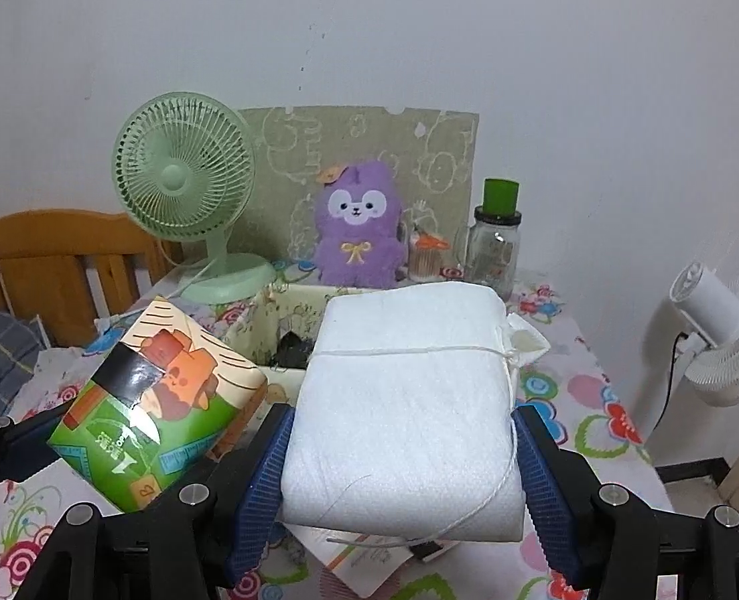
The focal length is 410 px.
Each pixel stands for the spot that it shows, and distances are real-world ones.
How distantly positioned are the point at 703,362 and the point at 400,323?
76.5 centimetres

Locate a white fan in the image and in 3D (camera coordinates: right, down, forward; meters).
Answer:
[735, 337], at (0.657, 0.065, 0.526)

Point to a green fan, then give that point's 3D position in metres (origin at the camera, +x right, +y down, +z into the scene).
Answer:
(185, 183), at (-0.245, -0.153, 0.492)

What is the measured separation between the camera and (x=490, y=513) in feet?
0.300

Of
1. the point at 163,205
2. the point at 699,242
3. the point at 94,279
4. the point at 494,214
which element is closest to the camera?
the point at 163,205

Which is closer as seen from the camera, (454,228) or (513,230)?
(513,230)

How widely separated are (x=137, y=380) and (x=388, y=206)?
554 mm

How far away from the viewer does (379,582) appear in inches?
9.48

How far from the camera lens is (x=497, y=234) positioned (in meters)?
0.579

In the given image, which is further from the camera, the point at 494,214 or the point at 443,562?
the point at 494,214

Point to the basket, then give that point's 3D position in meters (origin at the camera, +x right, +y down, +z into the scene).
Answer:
(279, 317), at (-0.103, 0.020, 0.464)

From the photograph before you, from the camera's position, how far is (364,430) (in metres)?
0.108

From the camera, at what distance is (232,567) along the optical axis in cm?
6.3

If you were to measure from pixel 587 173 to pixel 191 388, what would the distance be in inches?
28.74

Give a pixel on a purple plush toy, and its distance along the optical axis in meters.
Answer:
(356, 223), 0.621 meters

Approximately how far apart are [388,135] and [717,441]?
135.2 centimetres

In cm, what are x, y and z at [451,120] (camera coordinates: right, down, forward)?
(13.4, -30.2, 63.7)

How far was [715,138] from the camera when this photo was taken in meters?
0.561

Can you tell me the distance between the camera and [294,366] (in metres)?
0.420

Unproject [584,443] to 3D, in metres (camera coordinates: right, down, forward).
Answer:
(0.216, 0.146, 0.359)

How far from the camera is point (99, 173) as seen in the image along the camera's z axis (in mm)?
719
